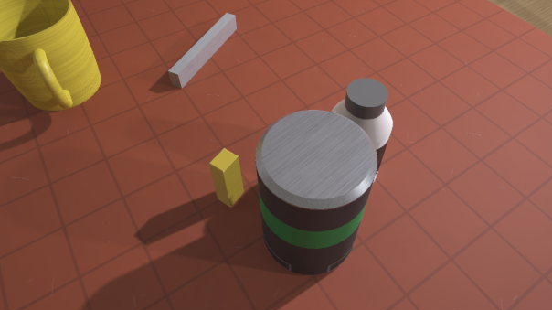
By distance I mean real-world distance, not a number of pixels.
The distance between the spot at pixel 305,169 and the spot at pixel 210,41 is 27.2 cm.
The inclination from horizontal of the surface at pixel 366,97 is 0 deg.
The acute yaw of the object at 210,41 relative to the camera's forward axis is 28 deg.
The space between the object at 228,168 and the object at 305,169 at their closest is 2.9 cm.
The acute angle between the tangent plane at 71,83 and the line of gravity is 4 deg.
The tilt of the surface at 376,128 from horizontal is 60 deg.
